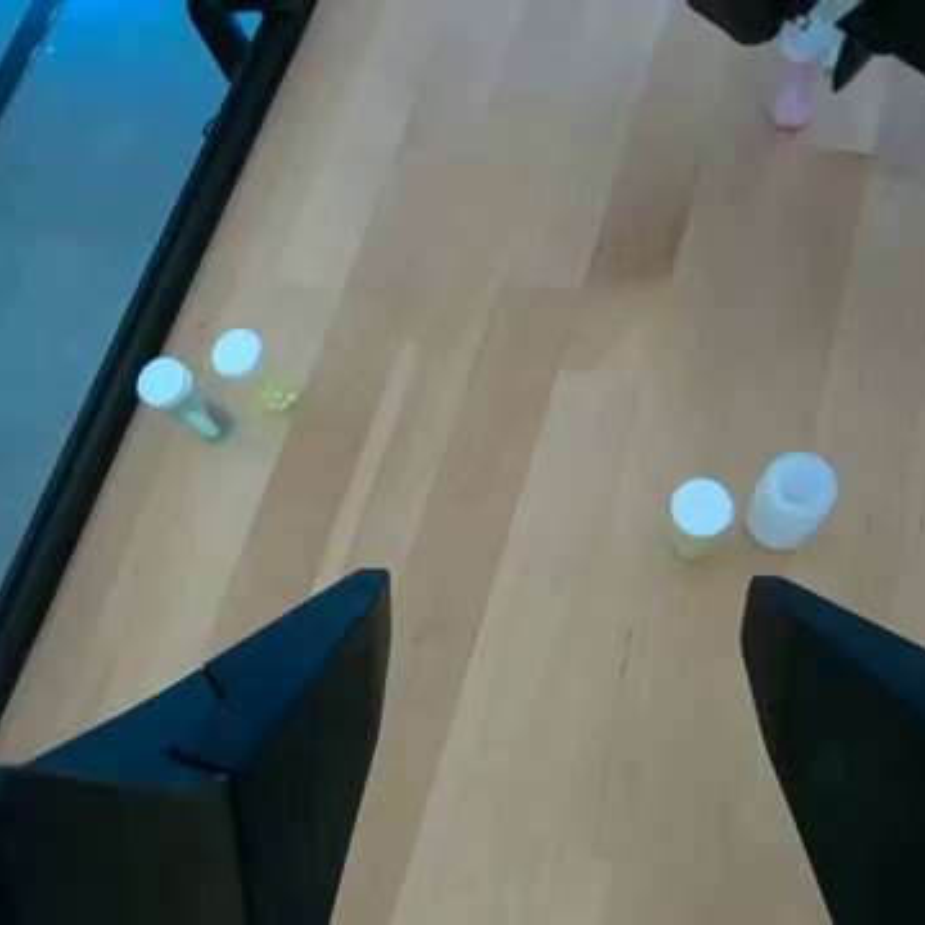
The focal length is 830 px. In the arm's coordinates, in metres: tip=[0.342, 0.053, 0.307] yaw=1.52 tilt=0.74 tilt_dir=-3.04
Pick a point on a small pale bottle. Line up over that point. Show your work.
Small pale bottle: at (165, 386)
Spot straight below the gripper: (608, 751)
Gap right in the picture: about -0.220 m
Gap up in the picture: about 0.178 m
Picture right, in the arm's axes = (cos(yaw), sin(yaw)) = (cos(1.52), sin(1.52)) = (0.051, 0.999)
Picture up, in the arm's axes = (-sin(yaw), cos(yaw)) = (-0.999, 0.051)
Move = gap right * picture right + gap up * picture up = -0.220 * (0.051, 0.999) + 0.178 * (-0.999, 0.051) = (-0.189, -0.211) m
Target = tip + move = (0.342, 0.053) + (-0.189, -0.211) = (0.153, -0.158) m
Length of the move = sqrt((-0.189)^2 + (-0.211)^2) = 0.283 m
Lined up already (within 0.02 m)? 0.283 >= 0.02, so no
